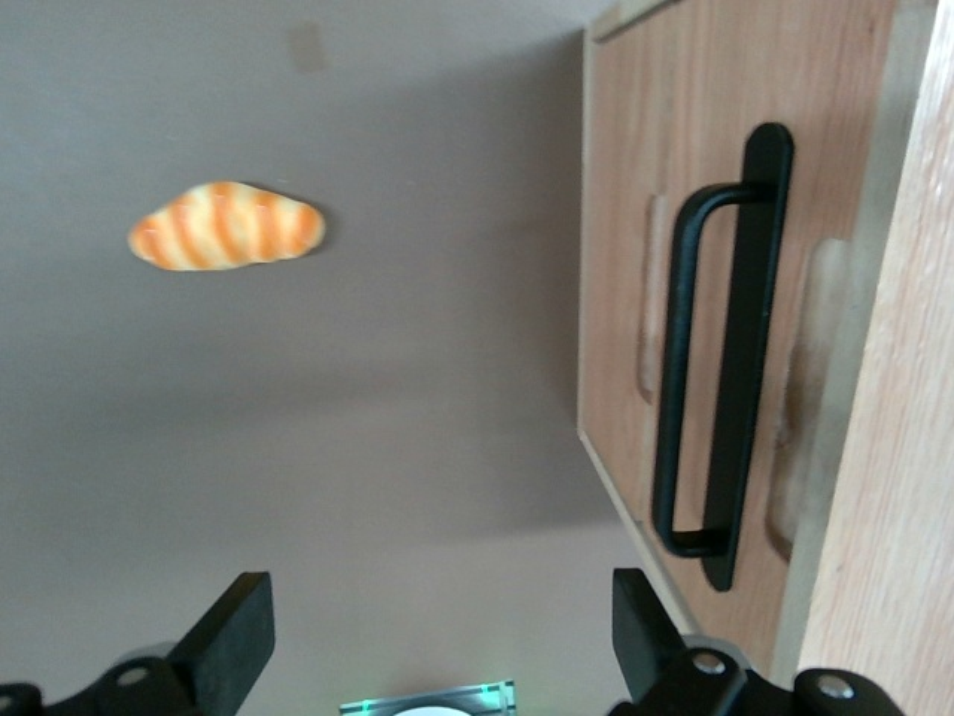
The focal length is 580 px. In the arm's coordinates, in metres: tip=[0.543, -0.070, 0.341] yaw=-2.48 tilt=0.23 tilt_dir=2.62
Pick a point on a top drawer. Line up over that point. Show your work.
Top drawer: pixel (619, 299)
Going straight down, the gripper lands at: (427, 277)
Gap right in the picture ≈ 0.131 m
Gap up in the picture ≈ 0.005 m, after correcting for the viewing angle (in raw pixels, the point is below the landing spot)
Picture right, in the arm's axes = (cos(yaw), sin(yaw)) = (cos(-2.48), sin(-2.48)) = (-0.789, -0.614)
Picture up, in the arm's axes = (-sin(yaw), cos(yaw)) = (0.614, -0.789)
Move = gap right * picture right + gap up * picture up = 0.131 * (-0.789, -0.614) + 0.005 * (0.614, -0.789) = (-0.100, -0.084) m
Goal = tip + move = (0.543, -0.070) + (-0.100, -0.084) = (0.443, -0.154) m
Distance to move = sqrt((-0.100)^2 + (-0.084)^2) = 0.131 m
Already lined up (within 0.02 m)? 0.131 >= 0.02, so no
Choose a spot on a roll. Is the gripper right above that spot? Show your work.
Roll: pixel (225, 228)
Going straight down, the gripper lands at: (427, 277)
Gap right in the picture ≈ -0.142 m
Gap up in the picture ≈ 0.049 m
Picture right, in the arm's axes = (cos(yaw), sin(yaw)) = (cos(-2.48), sin(-2.48)) = (-0.789, -0.614)
Picture up, in the arm's axes = (-sin(yaw), cos(yaw)) = (0.614, -0.789)
Move = gap right * picture right + gap up * picture up = -0.142 * (-0.789, -0.614) + 0.049 * (0.614, -0.789) = (0.142, 0.049) m
Goal = tip + move = (0.543, -0.070) + (0.142, 0.049) = (0.685, -0.021) m
Distance to move = sqrt(0.142^2 + 0.049^2) = 0.150 m
Lined up (within 0.02 m)? 0.150 >= 0.02, so no
